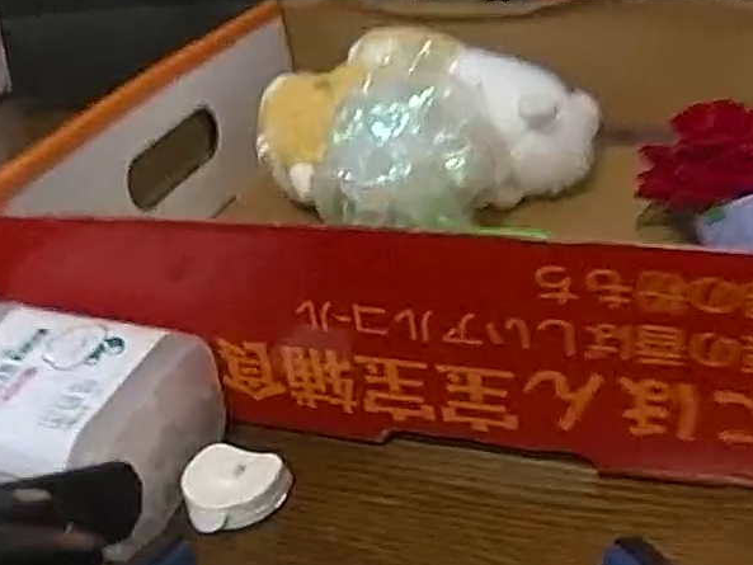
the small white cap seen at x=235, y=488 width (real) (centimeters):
3
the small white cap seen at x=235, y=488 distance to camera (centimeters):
25
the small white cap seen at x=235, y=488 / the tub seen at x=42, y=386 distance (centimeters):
6
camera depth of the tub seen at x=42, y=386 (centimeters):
24
